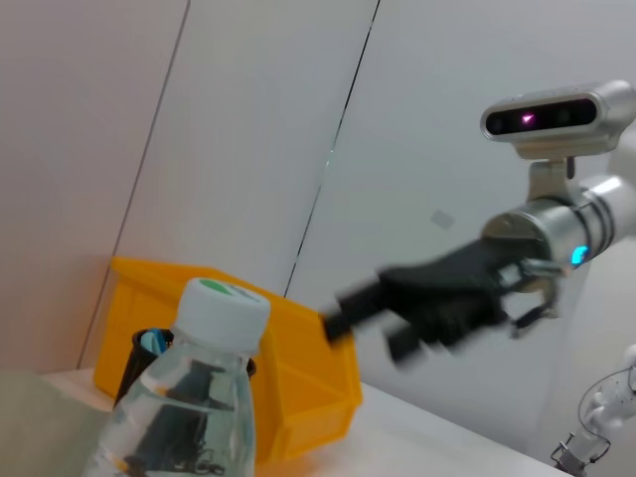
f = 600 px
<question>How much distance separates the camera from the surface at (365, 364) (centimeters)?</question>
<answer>91.8</answer>
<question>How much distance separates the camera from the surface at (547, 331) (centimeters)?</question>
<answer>83.2</answer>
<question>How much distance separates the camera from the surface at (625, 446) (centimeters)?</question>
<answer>215.0</answer>
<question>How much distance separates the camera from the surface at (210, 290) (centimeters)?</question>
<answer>20.5</answer>
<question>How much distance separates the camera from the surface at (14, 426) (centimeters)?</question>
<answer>36.4</answer>
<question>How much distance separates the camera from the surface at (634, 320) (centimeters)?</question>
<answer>222.7</answer>
